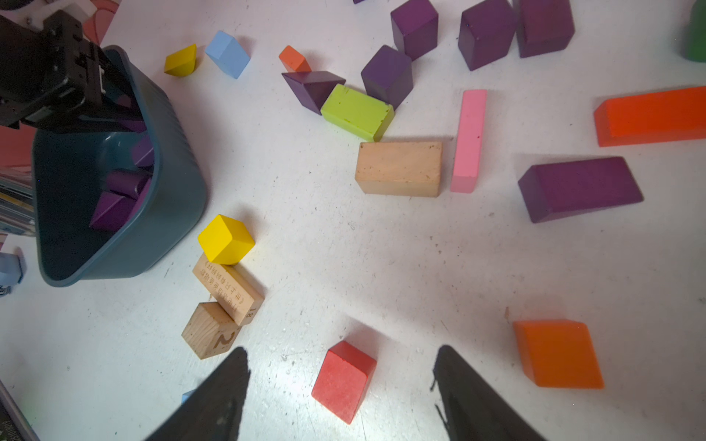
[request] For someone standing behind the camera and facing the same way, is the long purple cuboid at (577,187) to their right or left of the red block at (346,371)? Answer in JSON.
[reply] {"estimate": "right"}
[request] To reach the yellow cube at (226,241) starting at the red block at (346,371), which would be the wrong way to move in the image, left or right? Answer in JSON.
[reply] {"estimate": "right"}
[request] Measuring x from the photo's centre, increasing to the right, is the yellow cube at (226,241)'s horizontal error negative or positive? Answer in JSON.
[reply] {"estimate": "negative"}
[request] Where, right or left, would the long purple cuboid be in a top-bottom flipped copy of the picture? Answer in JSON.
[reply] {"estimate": "right"}
